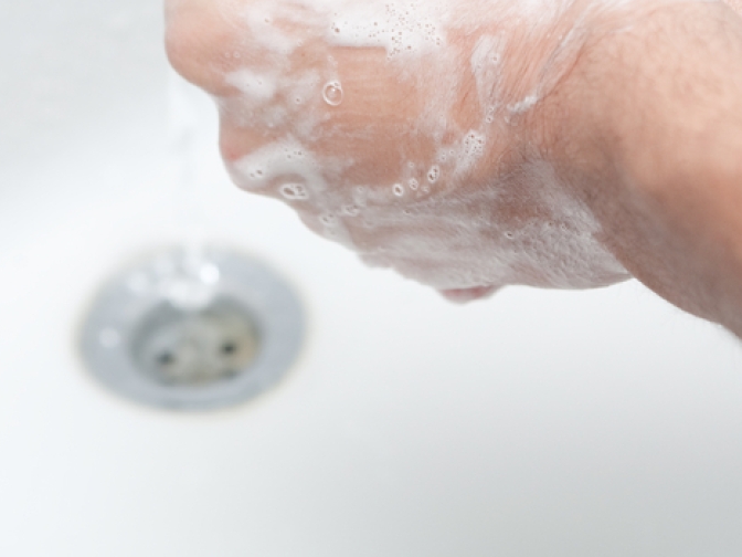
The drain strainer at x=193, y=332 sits 62.0 centimeters from the camera.
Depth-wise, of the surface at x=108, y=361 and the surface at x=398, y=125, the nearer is the surface at x=398, y=125.
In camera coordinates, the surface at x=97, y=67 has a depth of 64.0 centimeters.
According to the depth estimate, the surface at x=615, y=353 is 60.5 centimeters from the camera.
